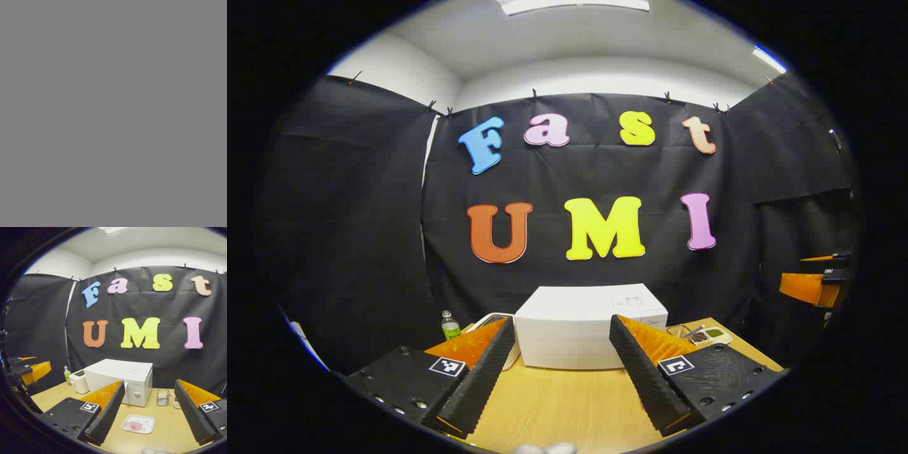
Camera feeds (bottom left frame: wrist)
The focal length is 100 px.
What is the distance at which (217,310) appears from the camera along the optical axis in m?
0.467

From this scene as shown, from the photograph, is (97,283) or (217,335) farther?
(97,283)

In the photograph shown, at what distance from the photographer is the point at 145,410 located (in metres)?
0.446

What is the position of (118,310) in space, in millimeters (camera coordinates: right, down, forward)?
(31, -334, 957)

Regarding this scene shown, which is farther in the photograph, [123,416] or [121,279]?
[121,279]

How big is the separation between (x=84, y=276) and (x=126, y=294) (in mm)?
681

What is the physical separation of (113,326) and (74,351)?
0.607m

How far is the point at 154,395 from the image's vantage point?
0.578m

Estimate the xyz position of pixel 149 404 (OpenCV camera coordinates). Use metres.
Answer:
(0.189, 0.468, 0.497)

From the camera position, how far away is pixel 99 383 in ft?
1.966

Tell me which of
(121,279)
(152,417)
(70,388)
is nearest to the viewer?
(152,417)

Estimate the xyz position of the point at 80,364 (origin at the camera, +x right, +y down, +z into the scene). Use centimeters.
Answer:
(-42.3, 32.4, 116.8)

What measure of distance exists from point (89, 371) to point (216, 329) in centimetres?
105.7

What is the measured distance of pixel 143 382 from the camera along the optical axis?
448 mm

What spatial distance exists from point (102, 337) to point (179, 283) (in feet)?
3.146

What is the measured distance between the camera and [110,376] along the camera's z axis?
21.34 inches

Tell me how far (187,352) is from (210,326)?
0.336 meters

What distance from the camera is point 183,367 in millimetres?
661

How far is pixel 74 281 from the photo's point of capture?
3.182 feet

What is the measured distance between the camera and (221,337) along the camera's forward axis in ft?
1.524

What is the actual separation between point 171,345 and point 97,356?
0.737m

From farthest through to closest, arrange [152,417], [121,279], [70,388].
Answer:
[121,279], [70,388], [152,417]

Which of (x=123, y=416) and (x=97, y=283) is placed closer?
(x=123, y=416)
